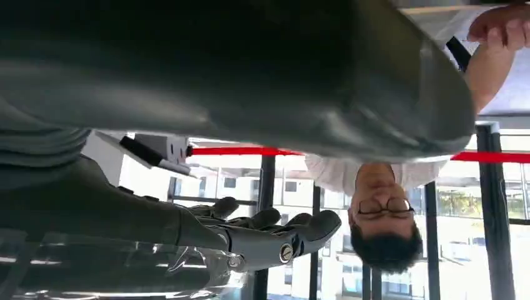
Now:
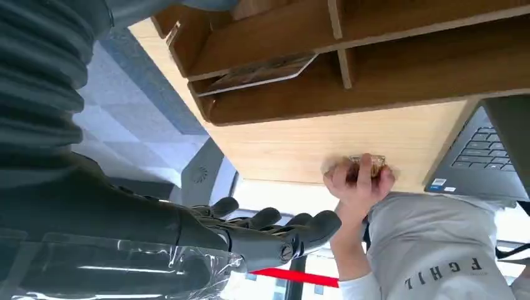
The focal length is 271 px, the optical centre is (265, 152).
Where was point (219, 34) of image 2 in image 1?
out of view
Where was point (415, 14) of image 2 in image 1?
out of view
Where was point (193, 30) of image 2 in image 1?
out of view
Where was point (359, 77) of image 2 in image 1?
out of view
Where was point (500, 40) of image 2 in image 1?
out of view
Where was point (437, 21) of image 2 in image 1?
out of view
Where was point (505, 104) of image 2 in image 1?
out of view
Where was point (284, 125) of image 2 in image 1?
out of view
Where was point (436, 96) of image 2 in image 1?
out of view
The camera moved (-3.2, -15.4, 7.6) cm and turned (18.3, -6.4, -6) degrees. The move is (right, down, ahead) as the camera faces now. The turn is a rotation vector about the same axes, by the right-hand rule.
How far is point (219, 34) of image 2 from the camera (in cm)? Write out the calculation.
Match in image 1: out of view, so can't triangulate
Estimated depth ≈ 19.1 cm
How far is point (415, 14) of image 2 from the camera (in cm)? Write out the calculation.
Match in image 1: out of view, so can't triangulate
Estimated depth ≈ 12.4 cm
